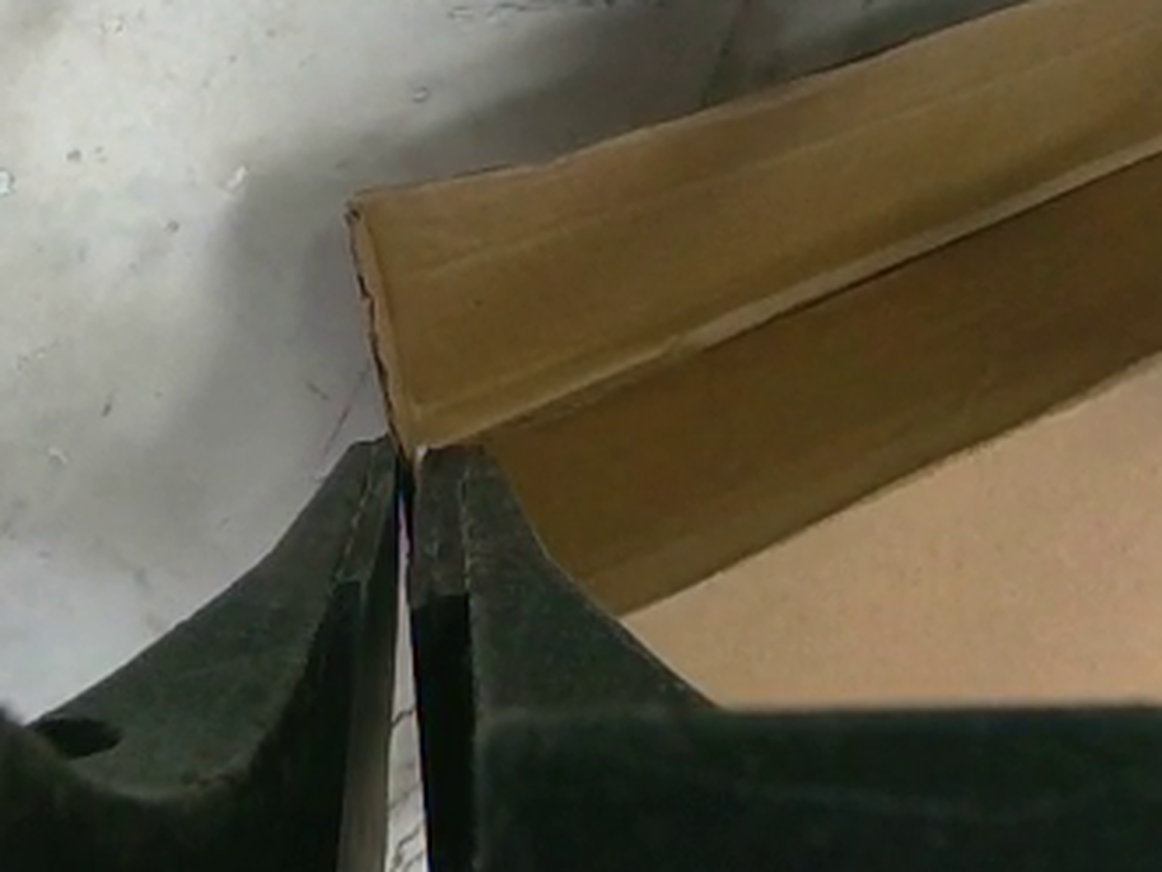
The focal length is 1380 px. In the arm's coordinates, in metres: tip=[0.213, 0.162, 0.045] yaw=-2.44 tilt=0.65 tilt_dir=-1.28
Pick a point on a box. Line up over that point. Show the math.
Box: pixel (1065, 260)
Spot straight below the gripper: (343, 362)
Offset right in the image: about 0.088 m
Offset up in the image: about 0.014 m
Image right, in the arm's axes = (cos(yaw), sin(yaw)) = (cos(-2.44), sin(-2.44)) = (-0.764, -0.645)
Image up, in the arm's axes = (-sin(yaw), cos(yaw)) = (0.645, -0.764)
Move = offset right * image right + offset up * image up = 0.088 * (-0.764, -0.645) + 0.014 * (0.645, -0.764) = (-0.058, -0.067) m
New position = tip + move = (0.213, 0.162) + (-0.058, -0.067) = (0.155, 0.095) m
Distance to move = sqrt((-0.058)^2 + (-0.067)^2) = 0.089 m
Lined up before the move (within 0.02 m)? 0.089 >= 0.02, so no
